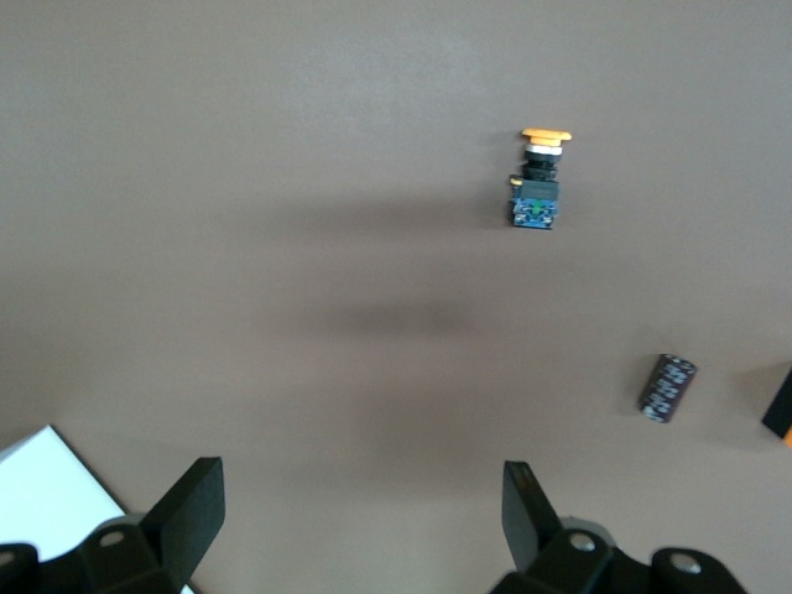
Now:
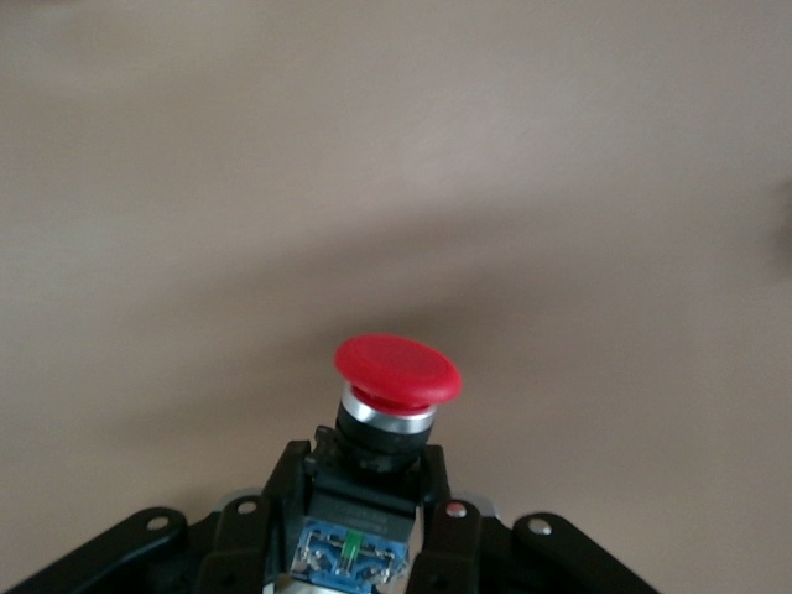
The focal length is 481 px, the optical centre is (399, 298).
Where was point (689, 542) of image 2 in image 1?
[389, 454]
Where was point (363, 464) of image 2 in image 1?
moved
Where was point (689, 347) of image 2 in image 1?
[400, 274]
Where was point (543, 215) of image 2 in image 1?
[274, 121]
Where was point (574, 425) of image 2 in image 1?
[293, 331]
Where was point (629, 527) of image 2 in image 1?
[337, 434]
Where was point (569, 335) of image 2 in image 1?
[292, 244]
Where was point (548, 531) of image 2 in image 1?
on the gripper
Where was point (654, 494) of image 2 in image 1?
[361, 407]
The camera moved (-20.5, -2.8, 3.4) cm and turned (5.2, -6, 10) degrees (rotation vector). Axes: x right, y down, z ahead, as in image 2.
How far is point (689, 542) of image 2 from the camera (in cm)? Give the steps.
Match in image 1: (389, 454)
Lens distortion: small
Corrected for the turn = (389, 454) rotated by (-5.2, 6, -10) degrees = (472, 500)
Shift in x = 472 − 689 = -217 px
Pixels from centre = 472 − 399 = 73 px
Depth = (focal length × move right − pixels from centre × move ahead) ÷ shift = (481 × (-20.5) − 73 × 3.4) ÷ (-217) = (-9860.5 − 248.2) ÷ (-217) = -10108.7 ÷ (-217) = 46.6 cm
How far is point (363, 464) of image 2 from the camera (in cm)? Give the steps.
Match in image 1: it moved, so can't triangulate
Depth ≈ 14.0 cm
